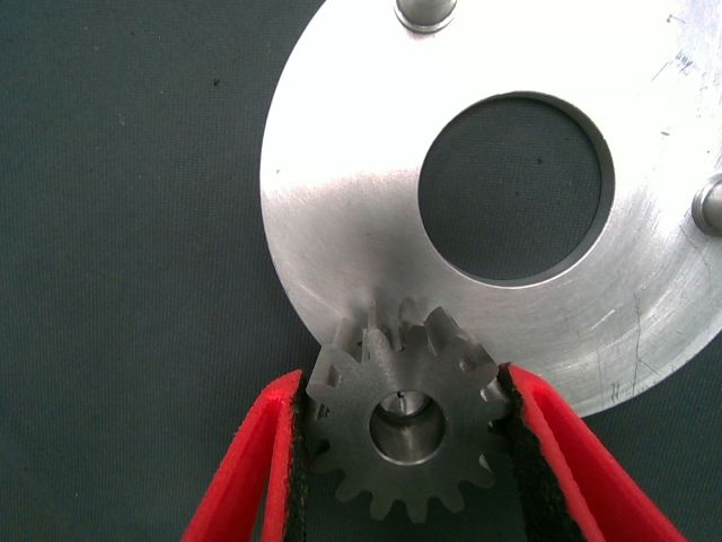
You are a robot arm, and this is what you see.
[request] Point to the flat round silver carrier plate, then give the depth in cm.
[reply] (x=340, y=216), 12.2 cm
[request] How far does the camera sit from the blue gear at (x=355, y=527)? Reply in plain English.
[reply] The camera can't see the blue gear from here.
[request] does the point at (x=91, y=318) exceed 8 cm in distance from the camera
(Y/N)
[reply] Y.
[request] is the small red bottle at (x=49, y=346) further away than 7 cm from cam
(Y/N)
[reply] No small red bottle in view, so I can't say.
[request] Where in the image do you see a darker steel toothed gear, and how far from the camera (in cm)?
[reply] (x=405, y=424), 9.1 cm
